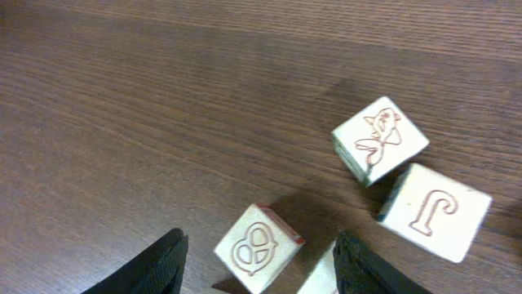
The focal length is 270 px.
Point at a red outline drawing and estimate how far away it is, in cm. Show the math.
Position in the image: (250, 265)
Endpoints: (239, 268), (270, 230)
Span in pixels = sqrt((270 - 239)^2 + (268 - 230)^2) = 49 px
True span: about 2.3 cm
Depth = focal length * true span / span in pixels = 270 * 2.3 / 49 = 12.7 cm
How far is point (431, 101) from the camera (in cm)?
14.9
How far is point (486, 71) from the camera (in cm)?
14.5
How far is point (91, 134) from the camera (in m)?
0.21
